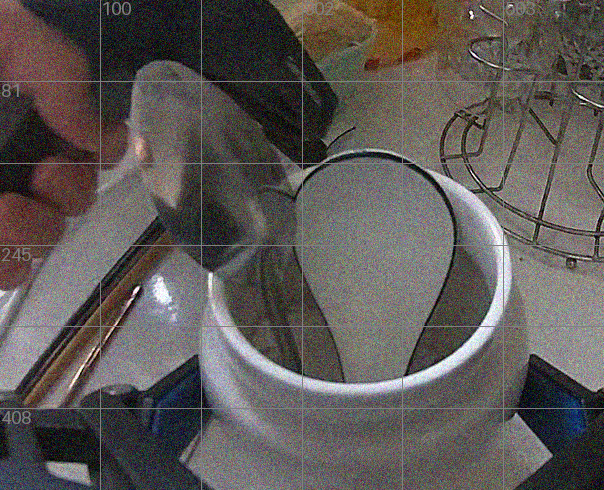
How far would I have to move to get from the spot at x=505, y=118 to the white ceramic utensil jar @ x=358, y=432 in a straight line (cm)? 31.6
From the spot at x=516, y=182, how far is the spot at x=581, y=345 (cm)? 11.9
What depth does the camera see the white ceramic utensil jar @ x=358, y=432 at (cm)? 9.2
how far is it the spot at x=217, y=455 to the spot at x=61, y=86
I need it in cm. 15.8
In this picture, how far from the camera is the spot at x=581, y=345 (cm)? 22.8
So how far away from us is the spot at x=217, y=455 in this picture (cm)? 21.5
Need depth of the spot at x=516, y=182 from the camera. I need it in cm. 30.7
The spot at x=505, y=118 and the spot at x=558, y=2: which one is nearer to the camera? spot at x=558, y=2
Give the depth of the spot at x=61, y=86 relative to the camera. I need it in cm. 14.4
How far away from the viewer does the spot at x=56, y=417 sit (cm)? 8.1
